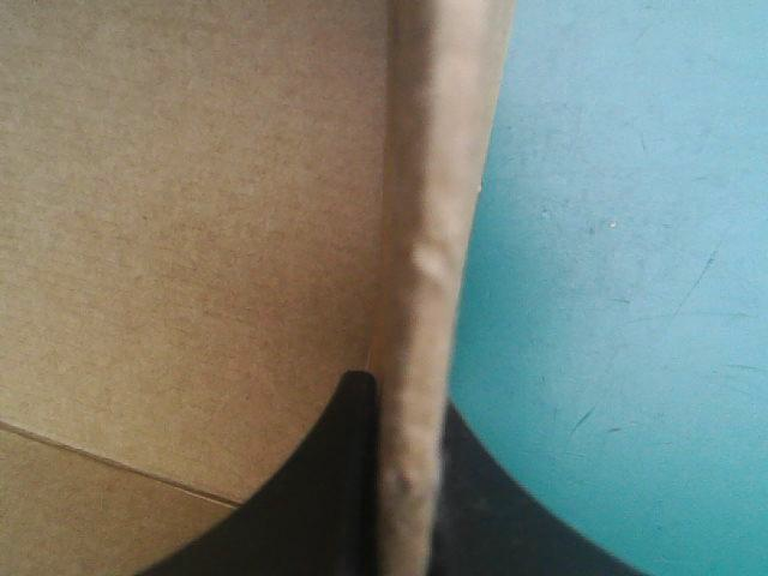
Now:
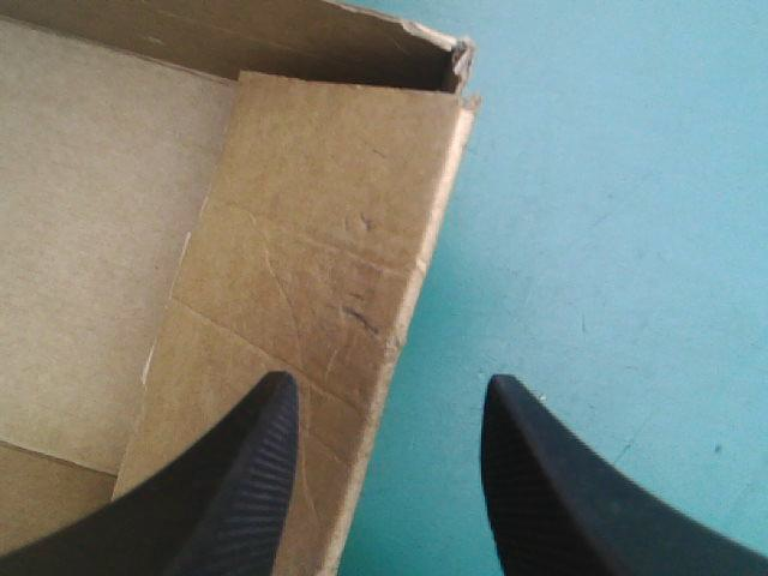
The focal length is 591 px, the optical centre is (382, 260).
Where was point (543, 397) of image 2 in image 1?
[612, 225]
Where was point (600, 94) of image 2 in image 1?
out of view
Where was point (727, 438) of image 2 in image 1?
out of view
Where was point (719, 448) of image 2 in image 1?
out of view
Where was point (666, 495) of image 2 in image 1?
[760, 303]
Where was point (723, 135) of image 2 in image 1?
out of view
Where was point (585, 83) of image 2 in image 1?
out of view
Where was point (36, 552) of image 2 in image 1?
on the gripper
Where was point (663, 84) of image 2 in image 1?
out of view
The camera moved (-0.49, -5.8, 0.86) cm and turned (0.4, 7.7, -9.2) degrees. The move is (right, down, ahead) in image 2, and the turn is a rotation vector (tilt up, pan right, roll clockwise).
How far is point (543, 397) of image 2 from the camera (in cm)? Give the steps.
Match in image 1: (612, 225)
Lens distortion: small
Without the rotation = (612, 225) rotated by (-0.4, -7.7, 9.2) degrees = (527, 260)
Disparity in y = 260 - 397 = -137 px
Pixels from centre = 260 - 260 = 0 px
Depth = (focal length · move down - pixels from centre · move ahead) / disparity = (591 · (-5.8) - 0 · 0.86) / (-137) = (-3427.8 - 0) / (-137) = -3427.8 / (-137) = 25.0 cm
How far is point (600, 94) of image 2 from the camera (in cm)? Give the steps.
Match in image 1: out of view, so can't triangulate
Estimated depth ≈ 24.2 cm
